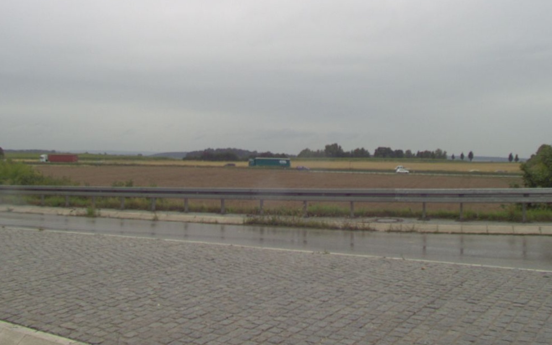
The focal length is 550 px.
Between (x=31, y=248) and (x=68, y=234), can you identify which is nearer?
(x=31, y=248)

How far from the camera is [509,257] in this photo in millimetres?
12186

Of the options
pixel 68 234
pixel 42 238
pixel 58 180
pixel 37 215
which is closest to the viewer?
pixel 42 238

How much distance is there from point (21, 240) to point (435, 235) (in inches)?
321

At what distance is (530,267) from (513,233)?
106cm

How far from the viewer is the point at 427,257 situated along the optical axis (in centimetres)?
1265

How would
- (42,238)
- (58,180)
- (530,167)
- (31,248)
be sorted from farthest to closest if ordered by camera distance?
(58,180)
(530,167)
(42,238)
(31,248)

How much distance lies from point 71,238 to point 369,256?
6.99m

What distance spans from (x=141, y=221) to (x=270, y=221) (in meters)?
4.11

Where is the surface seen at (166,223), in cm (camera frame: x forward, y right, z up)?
(1494, -298, -135)

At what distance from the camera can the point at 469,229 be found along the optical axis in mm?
11915

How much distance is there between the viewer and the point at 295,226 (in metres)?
13.4

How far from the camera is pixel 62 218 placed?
17.4m

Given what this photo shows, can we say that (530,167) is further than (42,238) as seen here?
Yes

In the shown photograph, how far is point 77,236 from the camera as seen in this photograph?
9785 mm

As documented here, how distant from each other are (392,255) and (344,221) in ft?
4.48

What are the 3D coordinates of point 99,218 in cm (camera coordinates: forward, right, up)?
(1659, -534, -135)

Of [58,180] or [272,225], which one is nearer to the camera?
[272,225]

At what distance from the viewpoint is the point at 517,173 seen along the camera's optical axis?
1995 centimetres

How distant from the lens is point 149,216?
15958 mm

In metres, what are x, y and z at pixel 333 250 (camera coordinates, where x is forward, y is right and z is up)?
(13.83, 1.42, -1.88)

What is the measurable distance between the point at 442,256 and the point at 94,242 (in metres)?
7.67

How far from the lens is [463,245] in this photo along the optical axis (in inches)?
503
